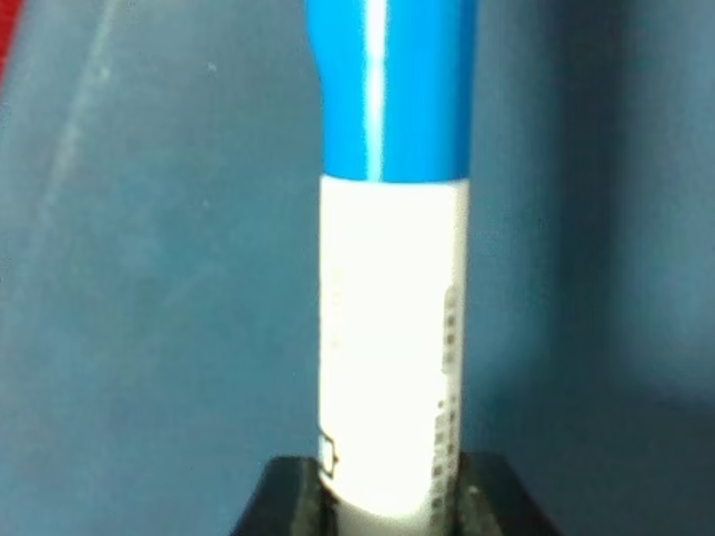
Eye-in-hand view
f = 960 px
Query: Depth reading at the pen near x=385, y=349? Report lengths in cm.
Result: 9.6
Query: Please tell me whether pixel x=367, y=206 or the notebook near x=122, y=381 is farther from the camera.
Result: notebook near x=122, y=381
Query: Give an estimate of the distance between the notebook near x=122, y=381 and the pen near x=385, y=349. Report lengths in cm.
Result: 8.3
